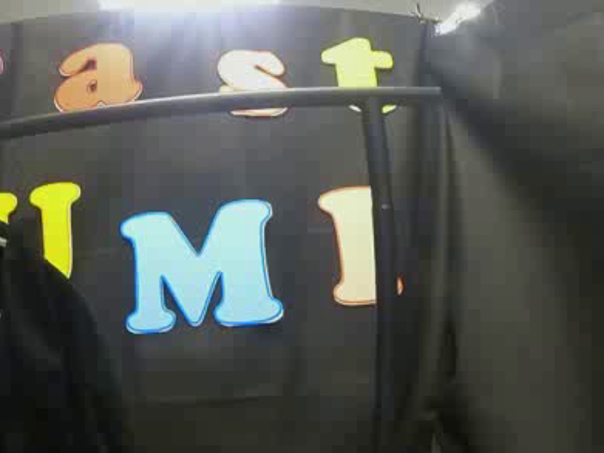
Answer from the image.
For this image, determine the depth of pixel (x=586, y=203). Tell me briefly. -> 0.84 m or so.
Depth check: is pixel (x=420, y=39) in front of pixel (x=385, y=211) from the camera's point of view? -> no
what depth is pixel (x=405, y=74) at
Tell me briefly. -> Maybe 1.32 m.
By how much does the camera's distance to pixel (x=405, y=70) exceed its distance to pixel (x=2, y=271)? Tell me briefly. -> Something like 0.91 m.
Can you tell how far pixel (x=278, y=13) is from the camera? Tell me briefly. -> It's roughly 1.33 m from the lens.
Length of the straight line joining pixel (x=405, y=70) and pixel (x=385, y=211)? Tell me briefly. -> Straight line: 1.10 m.
